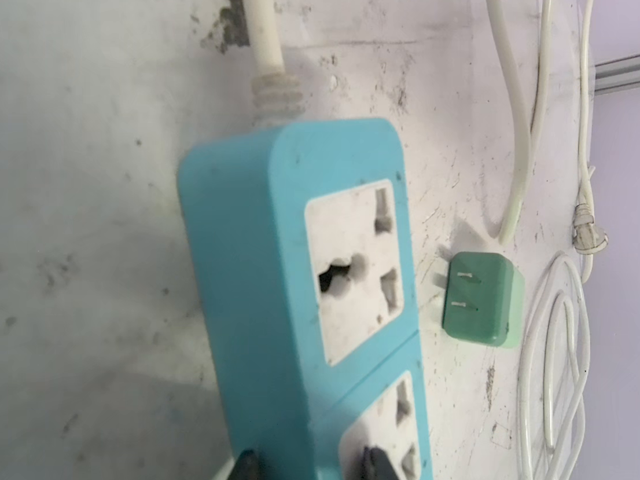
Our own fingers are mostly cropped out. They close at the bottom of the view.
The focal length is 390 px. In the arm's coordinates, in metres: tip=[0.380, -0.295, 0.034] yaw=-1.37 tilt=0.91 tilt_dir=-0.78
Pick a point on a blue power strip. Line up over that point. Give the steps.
Blue power strip: at (294, 400)
Where the gripper would land: (309, 477)
Gap right in the picture ~ -0.012 m
Gap up in the picture ~ 0.023 m
Picture right, in the arm's axes = (cos(yaw), sin(yaw)) = (cos(-1.37), sin(-1.37)) = (0.199, -0.980)
Picture up, in the arm's axes = (-sin(yaw), cos(yaw)) = (0.980, 0.199)
Move = gap right * picture right + gap up * picture up = -0.012 * (0.199, -0.980) + 0.023 * (0.980, 0.199) = (0.020, 0.016) m
Goal = tip + move = (0.380, -0.295) + (0.020, 0.016) = (0.400, -0.279) m
Length of the move = sqrt(0.020**2 + 0.016**2) = 0.026 m
Lined up to begin with (within 0.02 m)? 0.026 >= 0.02, so no
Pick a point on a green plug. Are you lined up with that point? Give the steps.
Green plug: at (482, 308)
Where the gripper would land: (309, 477)
Gap right in the picture ~ 0.123 m
Gap up in the picture ~ 0.024 m
Picture right, in the arm's axes = (cos(yaw), sin(yaw)) = (cos(-1.37), sin(-1.37)) = (0.199, -0.980)
Picture up, in the arm's axes = (-sin(yaw), cos(yaw)) = (0.980, 0.199)
Move = gap right * picture right + gap up * picture up = 0.123 * (0.199, -0.980) + 0.024 * (0.980, 0.199) = (0.048, -0.116) m
Goal = tip + move = (0.380, -0.295) + (0.048, -0.116) = (0.428, -0.411) m
Length of the move = sqrt(0.048**2 + (-0.116)**2) = 0.126 m
Lined up (within 0.02 m)? 0.126 >= 0.02, so no
